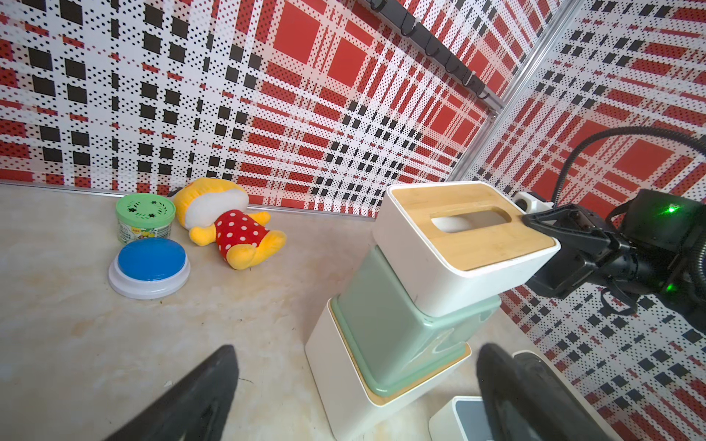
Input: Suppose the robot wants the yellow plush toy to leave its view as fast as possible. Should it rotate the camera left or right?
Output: right
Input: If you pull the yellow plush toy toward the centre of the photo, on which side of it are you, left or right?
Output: right
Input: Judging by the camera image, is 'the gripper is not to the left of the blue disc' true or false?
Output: true
